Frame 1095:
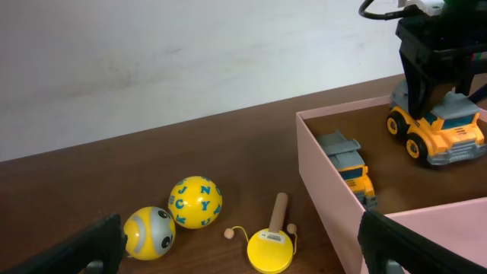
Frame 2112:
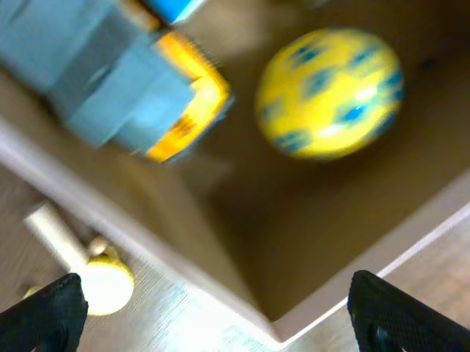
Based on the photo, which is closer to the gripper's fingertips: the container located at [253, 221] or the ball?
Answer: ball
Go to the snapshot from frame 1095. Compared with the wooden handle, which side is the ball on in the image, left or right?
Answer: left
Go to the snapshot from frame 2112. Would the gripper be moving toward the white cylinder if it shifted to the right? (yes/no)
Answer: no
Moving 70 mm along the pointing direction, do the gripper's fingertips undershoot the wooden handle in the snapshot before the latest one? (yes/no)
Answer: yes
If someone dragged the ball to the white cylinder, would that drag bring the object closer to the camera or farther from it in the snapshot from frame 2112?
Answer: farther
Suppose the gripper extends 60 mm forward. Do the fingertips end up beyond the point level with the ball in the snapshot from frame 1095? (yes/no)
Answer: no
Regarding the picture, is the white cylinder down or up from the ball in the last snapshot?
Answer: down
